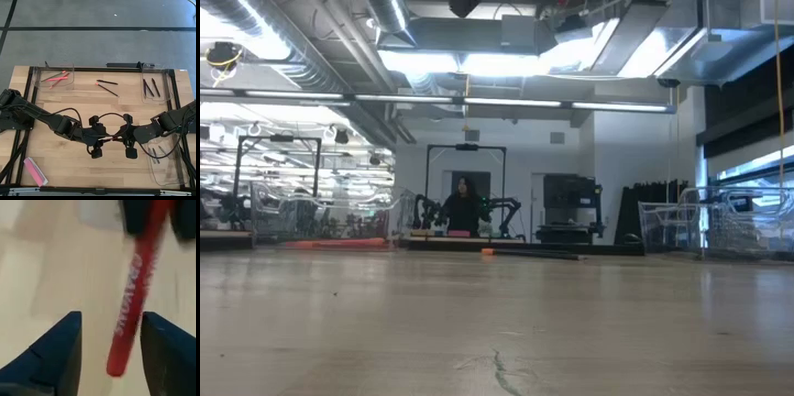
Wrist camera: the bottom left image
Looking at this photo, what's the depth of the point at (57, 274)? A rough figure will do.
36 centimetres

Looking at this photo, what's the depth of the point at (43, 229)? A rough figure will do.
39 centimetres

Looking at this photo, what's the depth of the red crayon at pixel (138, 272)? A rough figure will do.
10 centimetres

Looking at this photo, what's the depth of the point at (138, 375)? A rough figure will do.
31 centimetres

Looking at this photo, what's the depth of the point at (106, 214)? A rough figure will do.
41 centimetres

